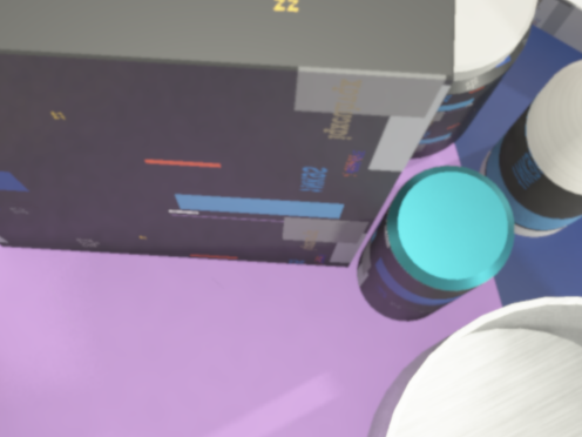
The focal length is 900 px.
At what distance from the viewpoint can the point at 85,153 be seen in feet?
0.99

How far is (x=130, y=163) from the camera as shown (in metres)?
0.31

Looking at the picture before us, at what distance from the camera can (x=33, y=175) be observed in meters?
0.33

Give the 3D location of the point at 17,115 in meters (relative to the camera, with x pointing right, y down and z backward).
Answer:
(-0.081, -0.030, -0.265)

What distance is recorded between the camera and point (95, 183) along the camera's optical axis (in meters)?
0.34

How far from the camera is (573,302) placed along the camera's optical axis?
0.40m

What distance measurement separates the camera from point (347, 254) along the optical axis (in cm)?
45.8

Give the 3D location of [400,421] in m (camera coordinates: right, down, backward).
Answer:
(0.059, 0.108, -0.478)

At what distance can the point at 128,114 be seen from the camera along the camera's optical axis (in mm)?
259

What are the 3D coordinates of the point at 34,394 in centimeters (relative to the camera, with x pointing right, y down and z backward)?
(-13.9, 9.5, -48.0)

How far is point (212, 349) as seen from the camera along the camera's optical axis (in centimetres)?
48.8

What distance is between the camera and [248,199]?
0.35 m
